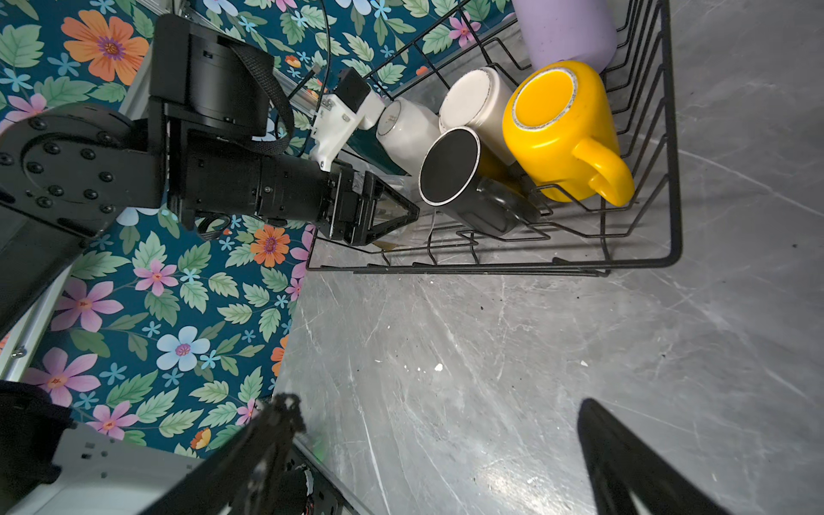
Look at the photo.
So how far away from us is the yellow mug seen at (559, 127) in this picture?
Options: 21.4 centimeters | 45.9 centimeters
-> 21.4 centimeters
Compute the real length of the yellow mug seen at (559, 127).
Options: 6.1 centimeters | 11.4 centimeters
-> 11.4 centimeters
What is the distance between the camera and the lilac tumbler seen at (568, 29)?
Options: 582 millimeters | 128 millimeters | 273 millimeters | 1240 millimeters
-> 273 millimeters
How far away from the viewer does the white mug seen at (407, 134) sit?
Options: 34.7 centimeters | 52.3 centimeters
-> 34.7 centimeters
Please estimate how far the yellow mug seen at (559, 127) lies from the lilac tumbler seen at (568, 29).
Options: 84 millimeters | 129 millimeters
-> 129 millimeters
